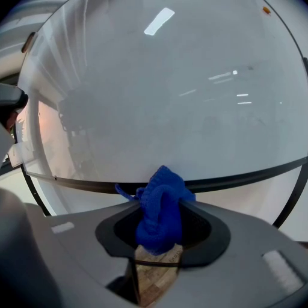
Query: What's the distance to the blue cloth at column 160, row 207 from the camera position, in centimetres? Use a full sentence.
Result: Looking through the camera, the blue cloth at column 160, row 207 is about 8.6 centimetres away.
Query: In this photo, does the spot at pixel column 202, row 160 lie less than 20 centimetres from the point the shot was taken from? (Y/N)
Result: Y
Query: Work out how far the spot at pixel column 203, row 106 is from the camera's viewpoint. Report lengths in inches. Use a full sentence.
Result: The distance between the lens and the spot at pixel column 203, row 106 is 3.2 inches.
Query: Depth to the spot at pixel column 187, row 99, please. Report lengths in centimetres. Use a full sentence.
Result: Relative to the camera, the spot at pixel column 187, row 99 sits at a depth of 8.1 centimetres.
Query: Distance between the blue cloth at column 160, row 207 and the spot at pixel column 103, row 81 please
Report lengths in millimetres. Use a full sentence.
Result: A string stretched from the blue cloth at column 160, row 207 to the spot at pixel column 103, row 81 would measure 159 millimetres.
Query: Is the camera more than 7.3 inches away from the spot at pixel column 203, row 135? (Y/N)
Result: N
